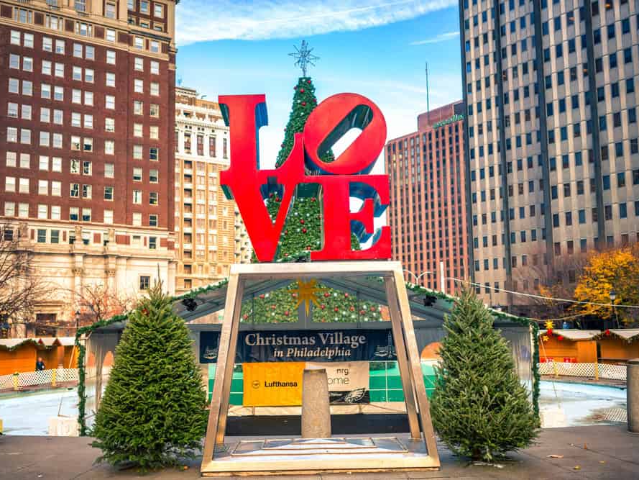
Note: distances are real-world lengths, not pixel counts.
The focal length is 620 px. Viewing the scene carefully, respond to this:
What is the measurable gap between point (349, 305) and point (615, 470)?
44.4ft

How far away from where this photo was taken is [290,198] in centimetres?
1462

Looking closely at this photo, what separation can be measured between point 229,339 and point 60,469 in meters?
4.29

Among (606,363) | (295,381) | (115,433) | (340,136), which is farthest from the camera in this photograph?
(606,363)

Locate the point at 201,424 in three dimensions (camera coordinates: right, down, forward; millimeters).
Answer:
(-2356, 3676, 12343)

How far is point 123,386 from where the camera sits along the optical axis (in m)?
12.1

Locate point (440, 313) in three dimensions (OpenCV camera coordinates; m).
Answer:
(4.10, 2.47, 20.94)

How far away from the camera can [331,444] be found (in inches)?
531

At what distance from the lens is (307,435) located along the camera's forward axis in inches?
570

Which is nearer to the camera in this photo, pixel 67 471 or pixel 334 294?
pixel 67 471

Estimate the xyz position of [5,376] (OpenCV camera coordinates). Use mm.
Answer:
(-18385, 7990, 36028)

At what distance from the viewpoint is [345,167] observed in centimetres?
1483

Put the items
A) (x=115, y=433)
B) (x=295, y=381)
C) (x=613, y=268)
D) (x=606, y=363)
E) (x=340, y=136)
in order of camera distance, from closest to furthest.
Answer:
1. (x=115, y=433)
2. (x=340, y=136)
3. (x=295, y=381)
4. (x=606, y=363)
5. (x=613, y=268)

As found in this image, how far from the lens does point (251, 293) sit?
2237 centimetres

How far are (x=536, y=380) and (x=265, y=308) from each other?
10.8 meters

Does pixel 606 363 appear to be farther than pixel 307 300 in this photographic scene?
Yes

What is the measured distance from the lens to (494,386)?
40.4 feet

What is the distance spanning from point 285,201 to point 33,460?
796cm

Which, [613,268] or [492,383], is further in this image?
[613,268]

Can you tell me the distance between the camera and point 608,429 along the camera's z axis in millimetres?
16614

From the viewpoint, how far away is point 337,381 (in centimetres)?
2340

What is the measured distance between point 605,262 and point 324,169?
61.8 m

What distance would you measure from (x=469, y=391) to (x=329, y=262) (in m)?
3.99
